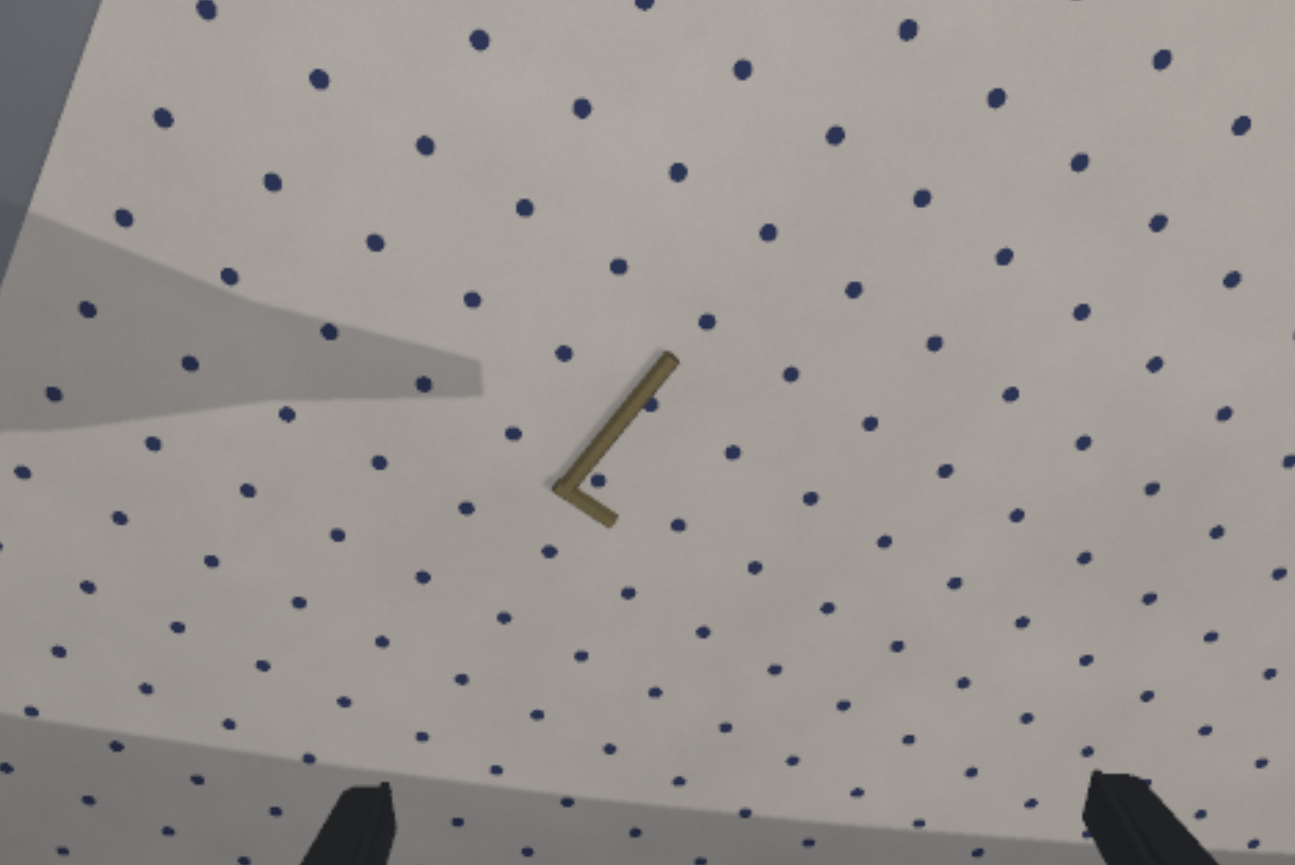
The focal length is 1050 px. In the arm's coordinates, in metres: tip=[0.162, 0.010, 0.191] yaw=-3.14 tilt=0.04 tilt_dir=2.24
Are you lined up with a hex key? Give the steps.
Hex key: at (608, 438)
Going straight down, the gripper lands at: (681, 413)
Error right in the image ≈ -0.016 m
Error up in the image ≈ -0.004 m
Image right, in the arm's axes = (cos(yaw), sin(yaw)) = (cos(-3.14), sin(-3.14)) = (-1.000, -0.002)
Image up, in the arm's axes = (-sin(yaw), cos(yaw)) = (0.002, -1.000)
Move = error right * image right + error up * image up = -0.016 * (-1.000, -0.002) + (-0.004) * (0.002, -1.000) = (0.016, 0.004) m
Goal = tip + move = (0.162, 0.010) + (0.016, 0.004) = (0.178, 0.014) m
Distance to move = sqrt(0.016^2 + 0.004^2) = 0.016 m
Lined up (within 0.02 m)? 0.016 < 0.02, so yes
